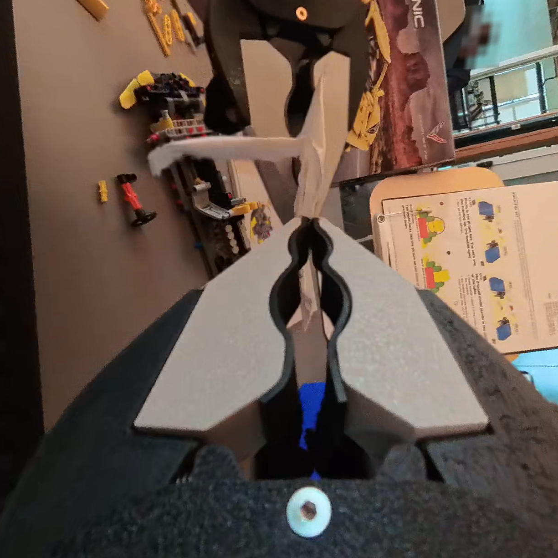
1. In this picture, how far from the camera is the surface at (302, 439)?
Around 45.7 cm.
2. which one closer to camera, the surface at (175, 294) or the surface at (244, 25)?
It looks like the surface at (244, 25) is nearer.
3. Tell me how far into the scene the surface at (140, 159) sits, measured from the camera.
Estimated at 35.0 cm.
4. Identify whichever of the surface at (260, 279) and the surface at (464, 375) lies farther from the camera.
The surface at (260, 279) is further away.
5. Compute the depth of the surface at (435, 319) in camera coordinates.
Looks like 8.4 cm.
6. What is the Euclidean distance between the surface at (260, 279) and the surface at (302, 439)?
40.7 cm
